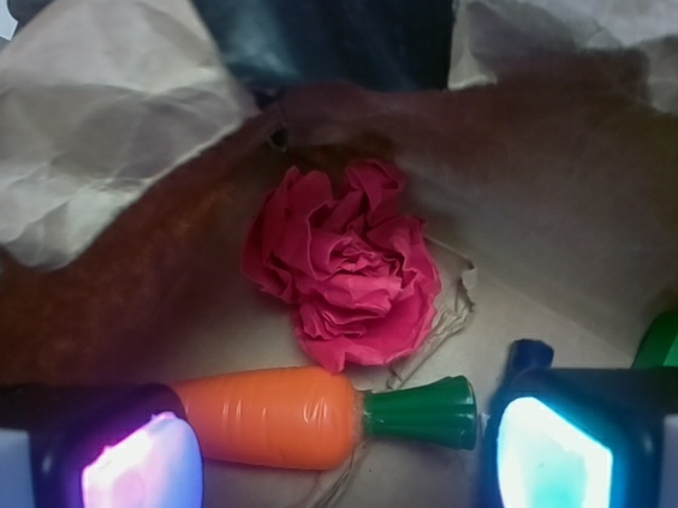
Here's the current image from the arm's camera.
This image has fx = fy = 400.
**Question:** What's the z-distance of the red paper @ column 345, row 266 from the camera, in millimetres? Leave out the unit.
**Answer:** 100

**Question:** How far off is the orange carrot @ column 278, row 418 from whoever took this picture, in millimetres? Leave out the unit.
**Answer:** 105

**Question:** Between the spot at pixel column 510, row 120 and the spot at pixel column 245, row 256, what's the distance, in millimetres? Leave out the unit.
**Answer:** 85

